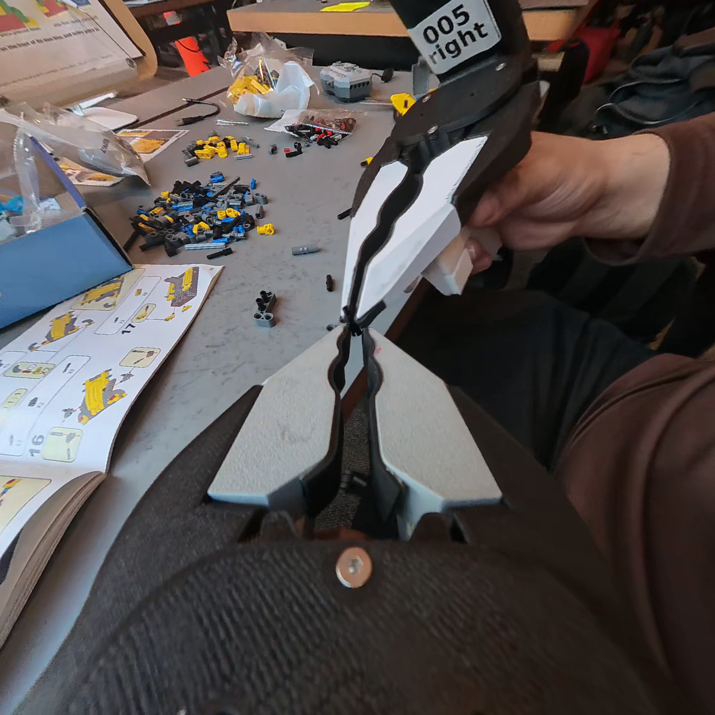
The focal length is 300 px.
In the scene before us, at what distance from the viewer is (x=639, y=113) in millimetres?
757

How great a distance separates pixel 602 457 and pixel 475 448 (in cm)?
19.3

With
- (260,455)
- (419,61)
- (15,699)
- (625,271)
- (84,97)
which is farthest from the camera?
(625,271)

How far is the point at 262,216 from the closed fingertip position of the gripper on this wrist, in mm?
235

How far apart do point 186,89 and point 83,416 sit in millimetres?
784

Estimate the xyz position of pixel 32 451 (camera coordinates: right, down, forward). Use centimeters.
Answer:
(-18.7, 5.4, 17.3)

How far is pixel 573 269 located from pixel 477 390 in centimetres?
62.9

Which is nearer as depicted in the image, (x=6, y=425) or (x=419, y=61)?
(x=6, y=425)

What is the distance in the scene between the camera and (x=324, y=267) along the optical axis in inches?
10.41

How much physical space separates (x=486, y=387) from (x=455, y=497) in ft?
0.755

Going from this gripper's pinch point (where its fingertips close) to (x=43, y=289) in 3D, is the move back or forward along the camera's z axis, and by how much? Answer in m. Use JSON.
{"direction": "forward", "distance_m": 0.086}

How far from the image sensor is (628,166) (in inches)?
7.46

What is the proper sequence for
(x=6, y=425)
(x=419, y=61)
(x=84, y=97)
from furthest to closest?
(x=84, y=97), (x=419, y=61), (x=6, y=425)

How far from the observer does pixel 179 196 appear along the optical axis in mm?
341

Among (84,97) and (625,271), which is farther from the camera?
(625,271)

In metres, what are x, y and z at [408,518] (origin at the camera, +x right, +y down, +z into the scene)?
(0.012, 0.038, 0.072)

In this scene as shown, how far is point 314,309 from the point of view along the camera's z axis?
0.771 feet

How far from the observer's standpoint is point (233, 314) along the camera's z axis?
0.237 meters

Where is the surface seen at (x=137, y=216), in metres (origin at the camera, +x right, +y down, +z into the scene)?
(-0.235, -0.150, 0.320)

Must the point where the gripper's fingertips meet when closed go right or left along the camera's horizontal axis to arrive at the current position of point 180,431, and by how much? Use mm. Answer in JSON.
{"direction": "left", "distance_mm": 107}

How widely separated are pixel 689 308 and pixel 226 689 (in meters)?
0.496

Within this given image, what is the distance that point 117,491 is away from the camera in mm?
163

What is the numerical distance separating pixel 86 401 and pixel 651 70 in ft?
4.161

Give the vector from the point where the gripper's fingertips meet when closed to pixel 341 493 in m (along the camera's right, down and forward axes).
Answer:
(-0.042, 0.372, 0.633)

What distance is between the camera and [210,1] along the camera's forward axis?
1.584 meters

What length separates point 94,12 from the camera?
0.440 m

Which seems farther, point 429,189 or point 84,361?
point 84,361
